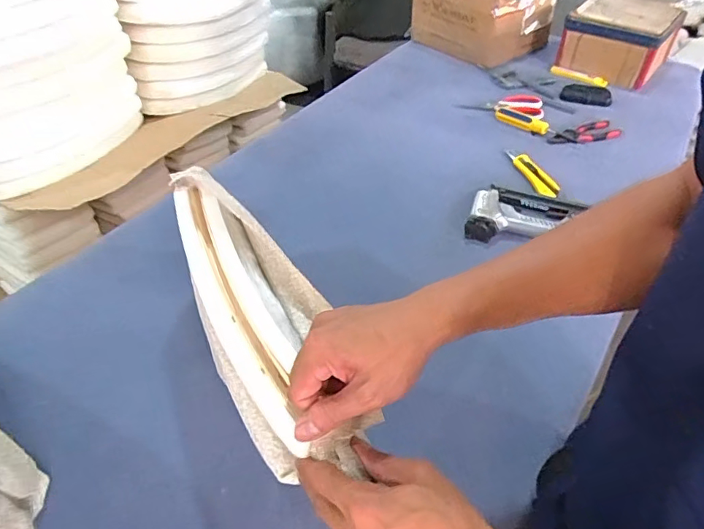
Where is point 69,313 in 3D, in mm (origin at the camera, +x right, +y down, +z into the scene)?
(-418, 72, 725)

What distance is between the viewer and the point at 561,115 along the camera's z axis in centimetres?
107.2

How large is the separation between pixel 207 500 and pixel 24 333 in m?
0.389

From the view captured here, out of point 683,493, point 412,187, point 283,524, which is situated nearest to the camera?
point 683,493

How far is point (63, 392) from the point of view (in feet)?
2.028

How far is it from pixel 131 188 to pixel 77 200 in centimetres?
21.4

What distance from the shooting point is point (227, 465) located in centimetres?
54.7

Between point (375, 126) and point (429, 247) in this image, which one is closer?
point (429, 247)

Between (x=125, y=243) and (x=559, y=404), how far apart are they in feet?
2.299

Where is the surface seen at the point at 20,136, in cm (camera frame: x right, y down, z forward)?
(-70.9, -27.2, 104.9)

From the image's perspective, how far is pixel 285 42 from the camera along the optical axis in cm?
237.3

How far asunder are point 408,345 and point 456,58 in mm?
1151

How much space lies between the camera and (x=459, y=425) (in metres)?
0.574

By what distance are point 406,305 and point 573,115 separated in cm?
92.5

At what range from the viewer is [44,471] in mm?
537

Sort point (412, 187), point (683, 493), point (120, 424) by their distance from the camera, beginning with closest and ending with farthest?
point (683, 493), point (120, 424), point (412, 187)

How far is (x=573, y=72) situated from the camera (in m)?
1.197

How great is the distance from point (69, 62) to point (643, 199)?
1188 mm

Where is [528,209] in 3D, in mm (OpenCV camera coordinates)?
(301, -94, 838)

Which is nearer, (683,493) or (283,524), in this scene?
(683,493)

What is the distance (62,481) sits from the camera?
20.97 inches

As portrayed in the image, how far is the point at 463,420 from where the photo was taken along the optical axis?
57.7 centimetres

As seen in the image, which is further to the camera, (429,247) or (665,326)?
(429,247)
